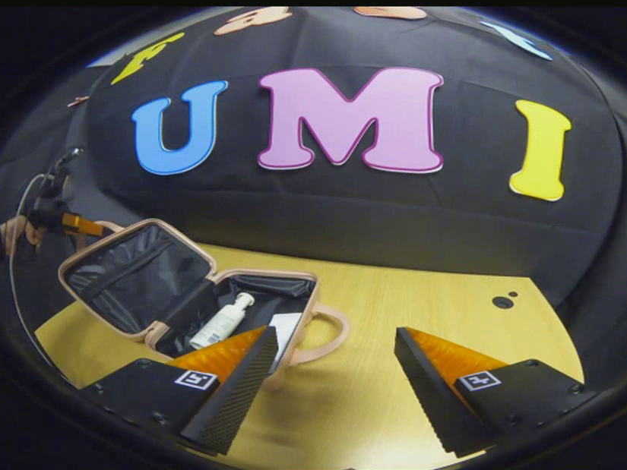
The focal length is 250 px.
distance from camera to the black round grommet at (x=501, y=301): 42.3 centimeters
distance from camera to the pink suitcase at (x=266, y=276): 50.3 centimeters
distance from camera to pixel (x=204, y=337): 34.3 centimeters
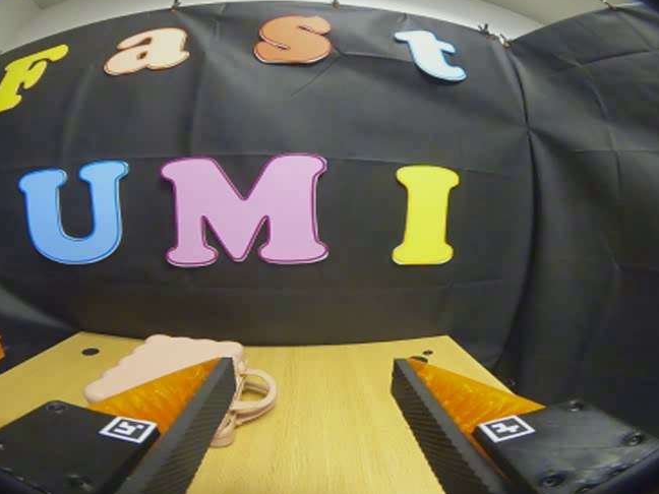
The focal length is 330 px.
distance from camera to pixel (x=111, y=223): 64.8 centimeters
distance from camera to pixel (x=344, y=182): 74.5 centimeters
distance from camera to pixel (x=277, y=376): 68.4 centimeters
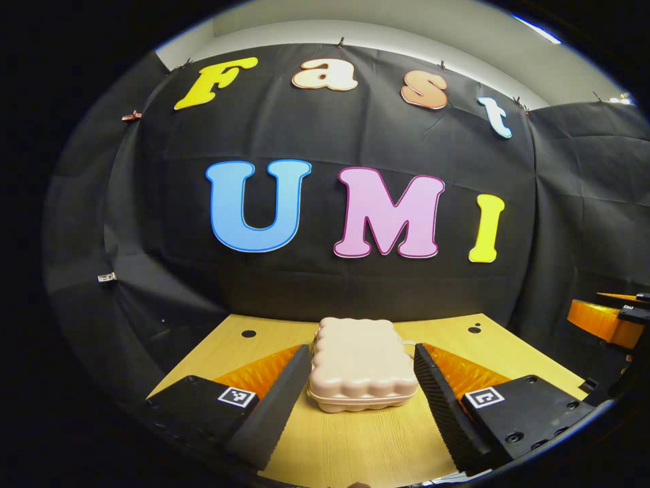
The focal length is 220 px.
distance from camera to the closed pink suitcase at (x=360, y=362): 42.9 centimeters
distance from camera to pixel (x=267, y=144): 63.0 centimeters
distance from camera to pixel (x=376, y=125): 63.8 centimeters
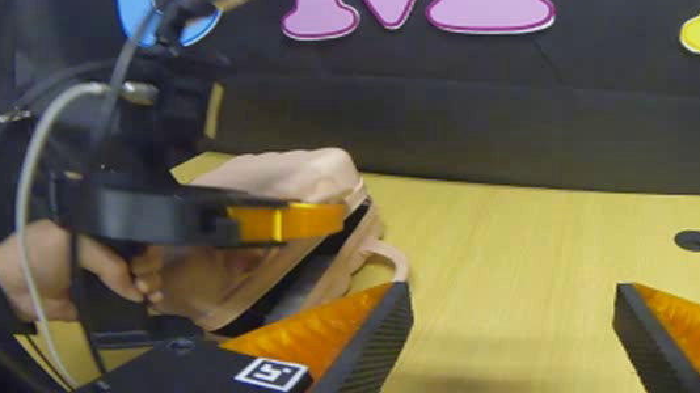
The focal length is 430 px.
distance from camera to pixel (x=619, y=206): 52.0 centimeters
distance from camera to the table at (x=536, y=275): 45.2 centimeters
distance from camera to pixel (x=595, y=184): 54.7 centimeters
